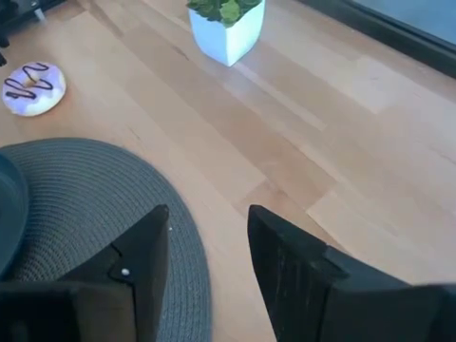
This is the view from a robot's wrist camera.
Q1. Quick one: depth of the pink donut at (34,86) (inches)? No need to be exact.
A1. roughly 16 in

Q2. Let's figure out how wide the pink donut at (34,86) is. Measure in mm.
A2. roughly 81 mm

